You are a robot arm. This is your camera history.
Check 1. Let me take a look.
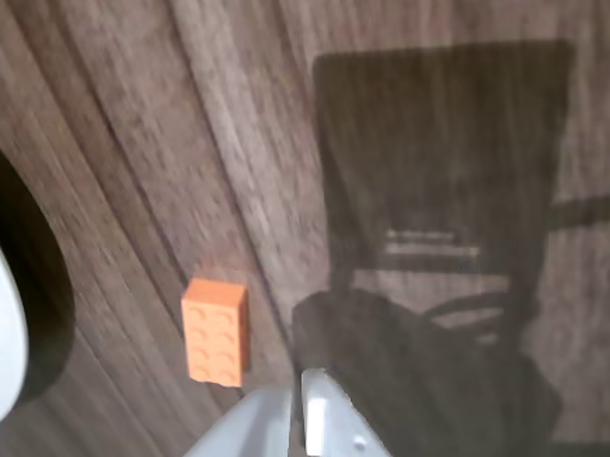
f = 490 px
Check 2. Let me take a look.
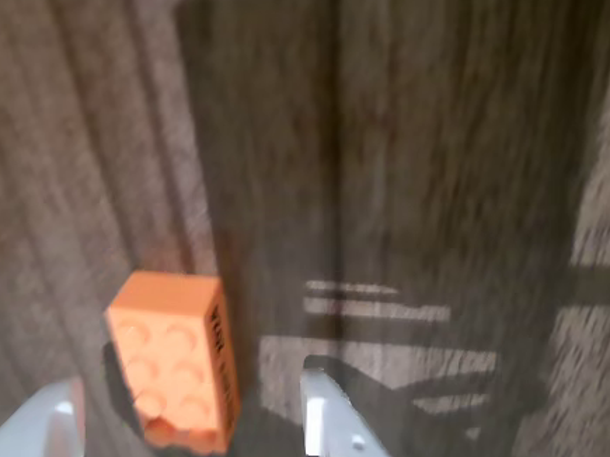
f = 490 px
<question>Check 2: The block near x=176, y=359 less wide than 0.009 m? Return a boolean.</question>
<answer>false</answer>
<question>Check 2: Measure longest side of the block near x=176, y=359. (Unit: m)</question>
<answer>Around 0.037 m, longest side.</answer>
